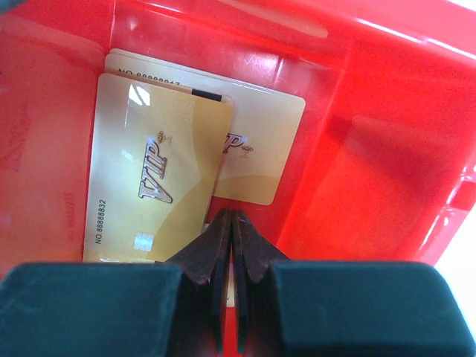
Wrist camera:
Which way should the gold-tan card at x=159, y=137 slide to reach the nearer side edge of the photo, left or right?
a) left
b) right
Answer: a
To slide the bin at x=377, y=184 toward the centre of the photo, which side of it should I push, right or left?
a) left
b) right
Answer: b
